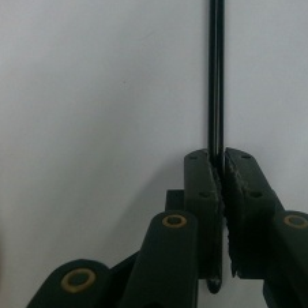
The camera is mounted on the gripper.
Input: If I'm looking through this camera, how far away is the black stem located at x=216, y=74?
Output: The depth is 4.4 inches.
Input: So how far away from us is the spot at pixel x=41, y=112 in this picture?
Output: Roughly 4.9 inches from the viewpoint.
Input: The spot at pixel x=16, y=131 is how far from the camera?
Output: Its depth is about 4.9 inches.
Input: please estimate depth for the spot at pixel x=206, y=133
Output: Roughly 4.4 inches.
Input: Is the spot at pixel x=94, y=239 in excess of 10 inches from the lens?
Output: No.
